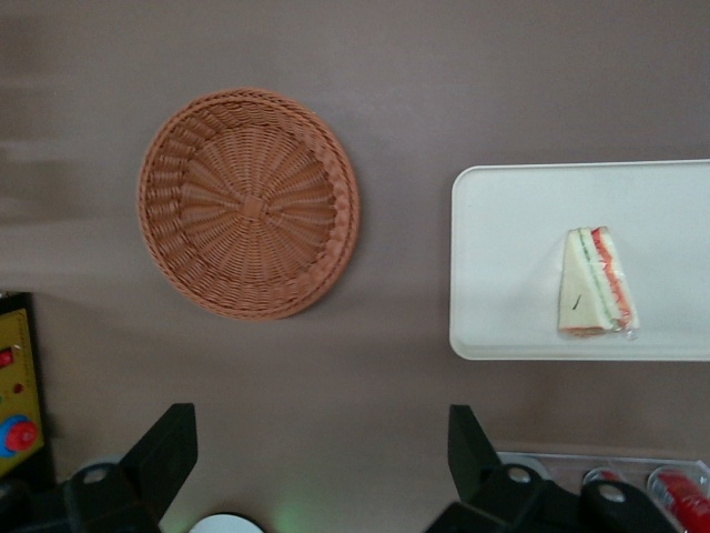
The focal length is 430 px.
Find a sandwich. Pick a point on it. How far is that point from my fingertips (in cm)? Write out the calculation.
Where the fingertips would meet: at (326, 410), depth ~ 16.3 cm
Sandwich: at (598, 284), depth ~ 51.4 cm
Ahead = object depth - fingertip depth = 51.4 - 16.3 = 35.1 cm
Right of the fingertips ~ 30.1 cm
Down from the fingertips ~ -3.7 cm
Distance = sqrt(ahead**2 + right**2 + down**2) = sqrt(35.1**2 + 30.1**2 + (-3.7)**2) = 46.4 cm
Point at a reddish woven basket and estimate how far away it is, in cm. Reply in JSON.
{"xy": [250, 202], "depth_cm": 58.2}
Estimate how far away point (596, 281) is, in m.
0.517
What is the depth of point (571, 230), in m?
0.566
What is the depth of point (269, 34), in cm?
55.5
